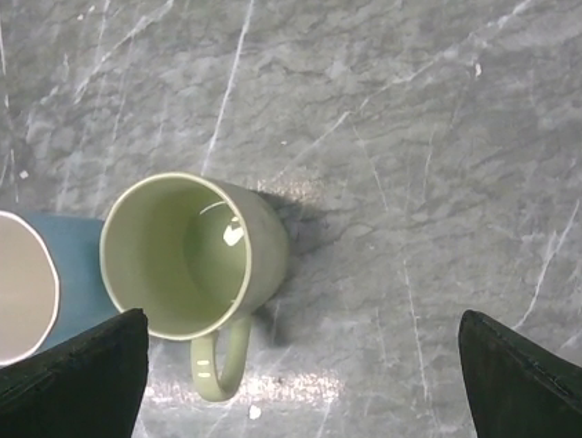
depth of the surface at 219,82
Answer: 14.8 inches
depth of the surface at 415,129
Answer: 13.4 inches
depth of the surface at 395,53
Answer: 13.6 inches
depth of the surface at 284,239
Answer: 13.6 inches
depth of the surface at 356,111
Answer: 13.8 inches
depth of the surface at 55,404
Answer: 3.9 inches
